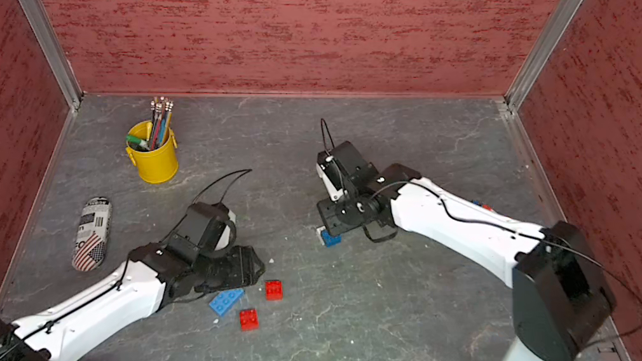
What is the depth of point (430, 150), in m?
1.13
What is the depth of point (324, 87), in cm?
125.2
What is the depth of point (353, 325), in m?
0.86
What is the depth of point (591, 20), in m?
0.99
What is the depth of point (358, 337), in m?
0.84
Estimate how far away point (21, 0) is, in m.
1.01
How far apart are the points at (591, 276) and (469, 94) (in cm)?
84.9
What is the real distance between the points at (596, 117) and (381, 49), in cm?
48.2
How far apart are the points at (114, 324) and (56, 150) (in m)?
0.77
